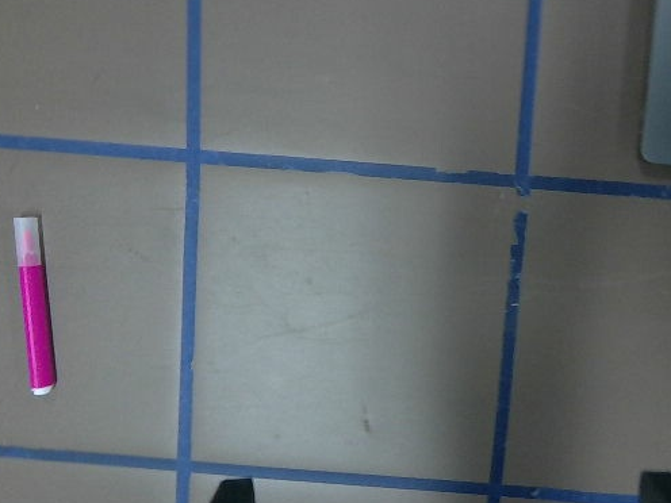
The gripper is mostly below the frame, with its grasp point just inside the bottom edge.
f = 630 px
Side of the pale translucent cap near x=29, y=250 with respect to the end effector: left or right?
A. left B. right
A
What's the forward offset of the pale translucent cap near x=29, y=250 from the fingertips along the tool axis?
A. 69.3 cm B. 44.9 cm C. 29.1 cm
C
